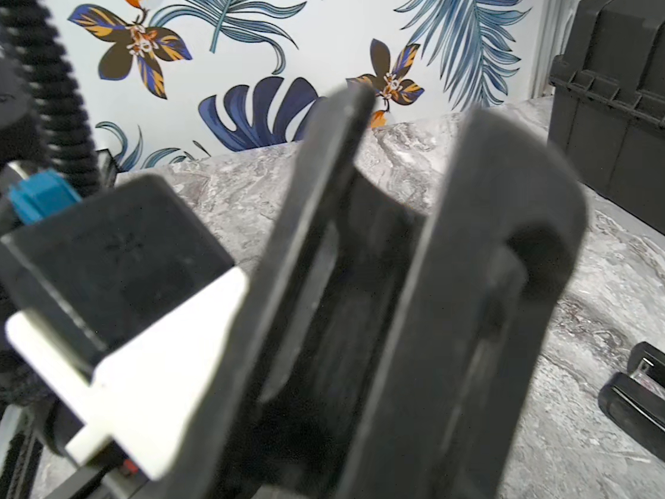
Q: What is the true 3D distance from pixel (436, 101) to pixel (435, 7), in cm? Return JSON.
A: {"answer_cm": 13.7}
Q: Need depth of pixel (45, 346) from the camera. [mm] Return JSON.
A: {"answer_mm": 87}
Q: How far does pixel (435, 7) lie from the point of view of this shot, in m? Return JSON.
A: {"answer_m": 0.633}
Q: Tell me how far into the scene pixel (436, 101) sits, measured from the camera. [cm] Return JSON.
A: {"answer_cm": 71.4}
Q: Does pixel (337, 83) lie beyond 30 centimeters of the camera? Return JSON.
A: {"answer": true}
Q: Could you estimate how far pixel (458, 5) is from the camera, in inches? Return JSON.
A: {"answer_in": 25.1}
